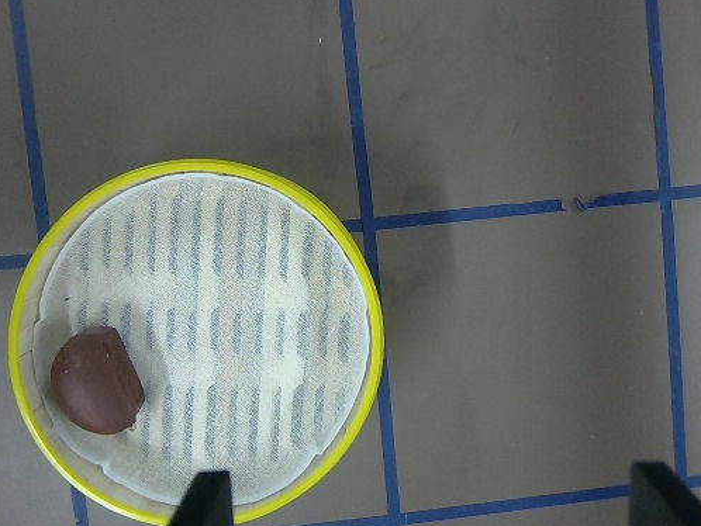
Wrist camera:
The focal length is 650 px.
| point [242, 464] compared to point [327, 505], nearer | point [242, 464] |
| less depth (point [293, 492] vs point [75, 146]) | point [293, 492] |
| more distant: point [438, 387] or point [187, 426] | point [438, 387] |
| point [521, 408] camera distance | 52.4 cm |
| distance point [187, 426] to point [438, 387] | 19.6 cm |
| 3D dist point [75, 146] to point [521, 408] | 40.3 cm |
